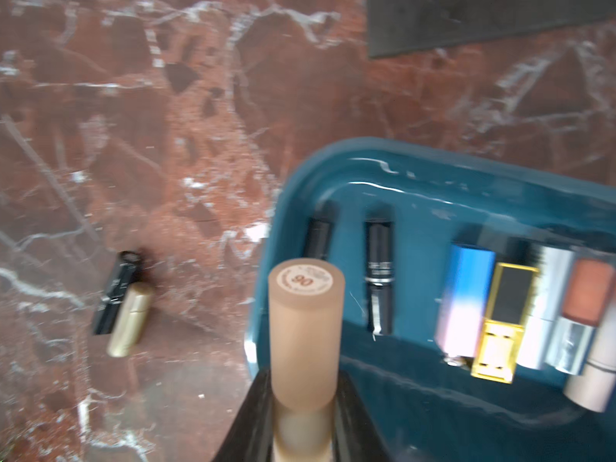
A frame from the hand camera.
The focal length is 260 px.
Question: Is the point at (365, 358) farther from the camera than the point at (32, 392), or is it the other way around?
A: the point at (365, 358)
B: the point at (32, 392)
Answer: B

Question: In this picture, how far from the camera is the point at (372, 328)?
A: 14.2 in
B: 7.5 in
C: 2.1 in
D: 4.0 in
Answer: B

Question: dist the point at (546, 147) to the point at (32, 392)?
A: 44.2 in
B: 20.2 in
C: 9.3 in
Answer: B

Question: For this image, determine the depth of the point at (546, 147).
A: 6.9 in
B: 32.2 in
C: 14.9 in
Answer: A

